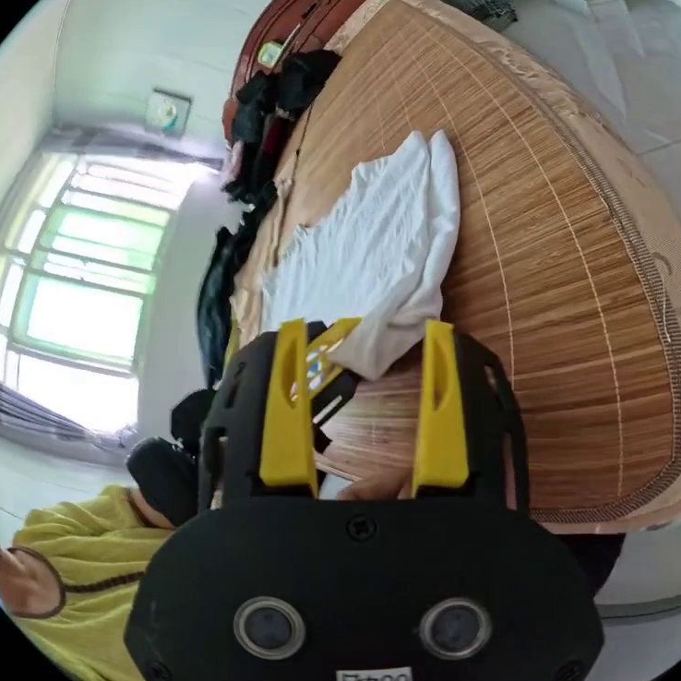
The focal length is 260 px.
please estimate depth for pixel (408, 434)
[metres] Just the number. 0.320
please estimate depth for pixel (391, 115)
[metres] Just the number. 0.568
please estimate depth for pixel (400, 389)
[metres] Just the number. 0.361
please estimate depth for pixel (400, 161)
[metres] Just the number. 0.457
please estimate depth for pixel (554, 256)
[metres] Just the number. 0.220
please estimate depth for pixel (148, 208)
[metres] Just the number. 2.860
